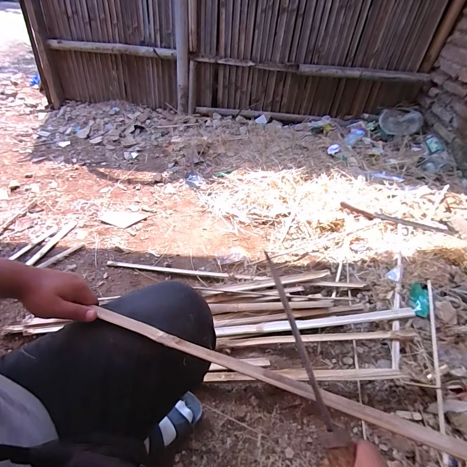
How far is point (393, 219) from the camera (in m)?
1.162
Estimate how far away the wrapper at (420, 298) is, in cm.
91.2
